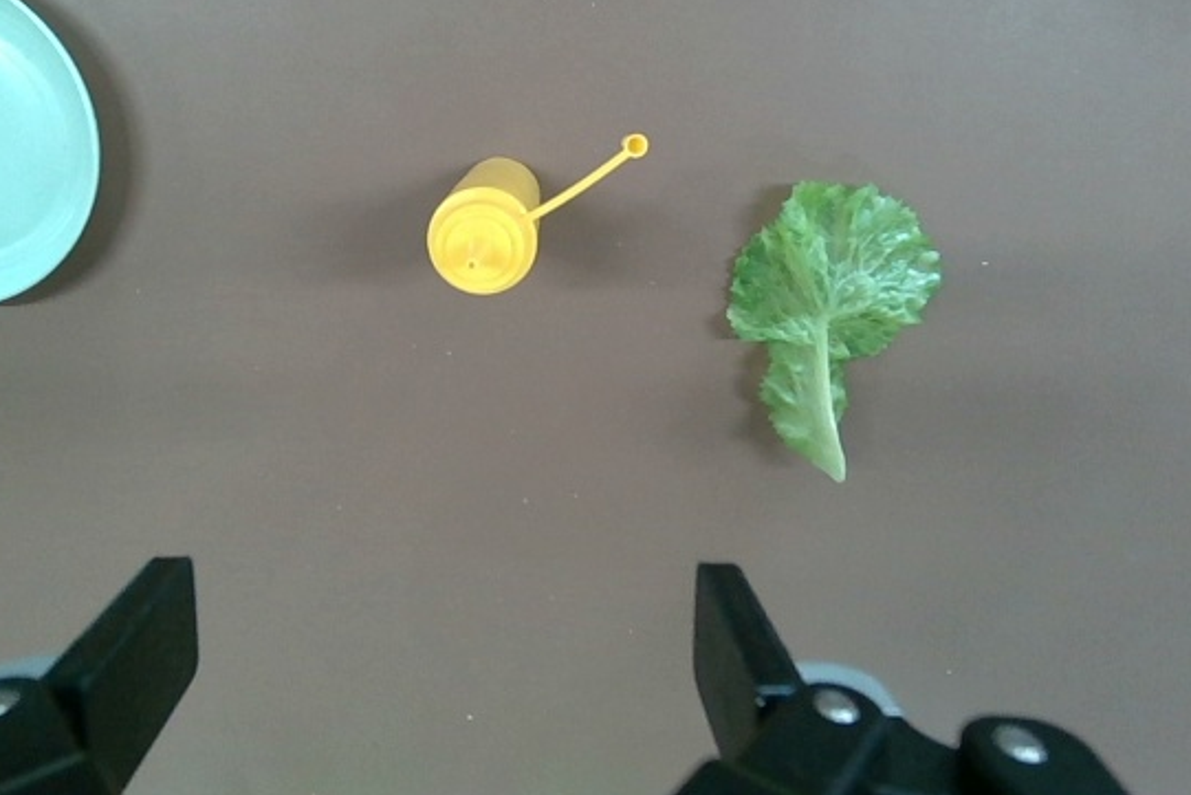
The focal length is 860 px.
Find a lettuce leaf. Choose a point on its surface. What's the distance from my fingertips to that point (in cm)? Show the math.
Where the fingertips would meet: pixel (453, 582), depth: about 16.4 cm
Lettuce leaf: pixel (839, 274), depth: about 48.8 cm
Forward = object depth - fingertip depth = 48.8 - 16.4 = 32.4 cm
Right of the fingertips: about 20.0 cm
Down from the fingertips: about -5.9 cm
Straight-line distance = sqrt(forward^2 + right^2 + down^2) = sqrt(32.4^2 + 20.0^2 + (-5.9)^2) = 38.5 cm
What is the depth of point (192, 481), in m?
0.555
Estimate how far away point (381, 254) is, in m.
0.514
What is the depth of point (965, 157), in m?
0.488
